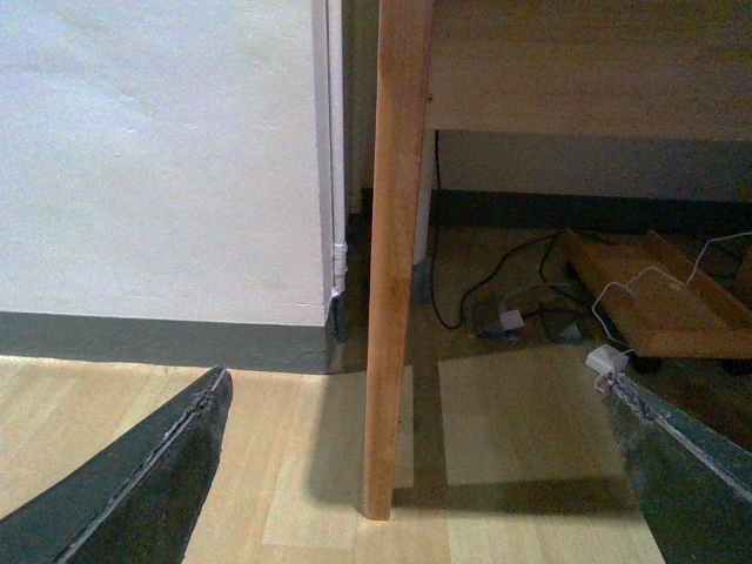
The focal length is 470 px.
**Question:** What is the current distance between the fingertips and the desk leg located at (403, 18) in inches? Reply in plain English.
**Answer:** Distance from the fingertips to the desk leg located at (403, 18): 12.4 inches.

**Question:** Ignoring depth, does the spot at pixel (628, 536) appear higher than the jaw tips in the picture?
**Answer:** No.

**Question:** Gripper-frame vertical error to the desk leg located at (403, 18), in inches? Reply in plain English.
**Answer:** You'd move 2.8 inches up.

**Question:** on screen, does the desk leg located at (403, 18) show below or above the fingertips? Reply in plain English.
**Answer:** In the camera image, the desk leg located at (403, 18) is above the fingertips.

